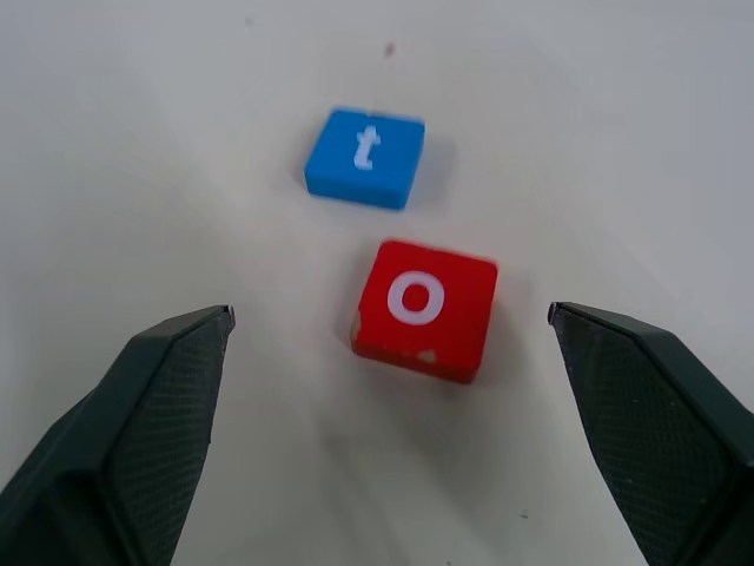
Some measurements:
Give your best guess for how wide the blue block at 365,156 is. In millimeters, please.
31mm.

